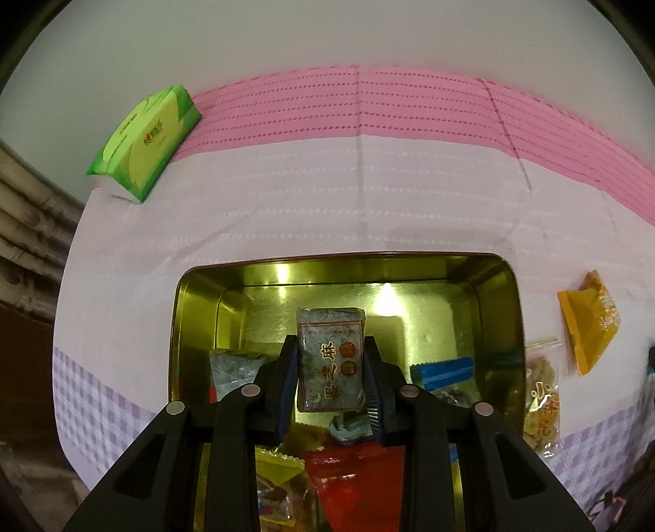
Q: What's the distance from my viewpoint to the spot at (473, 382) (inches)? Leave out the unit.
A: 4.6
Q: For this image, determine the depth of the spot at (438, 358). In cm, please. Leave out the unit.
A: 12.7
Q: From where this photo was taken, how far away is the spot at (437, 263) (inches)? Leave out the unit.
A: 4.4
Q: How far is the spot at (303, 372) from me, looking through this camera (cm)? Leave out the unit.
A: 10.8
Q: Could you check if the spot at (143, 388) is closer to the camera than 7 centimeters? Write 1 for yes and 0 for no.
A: 0
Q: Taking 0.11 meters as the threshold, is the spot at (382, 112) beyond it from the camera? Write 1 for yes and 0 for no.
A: 1
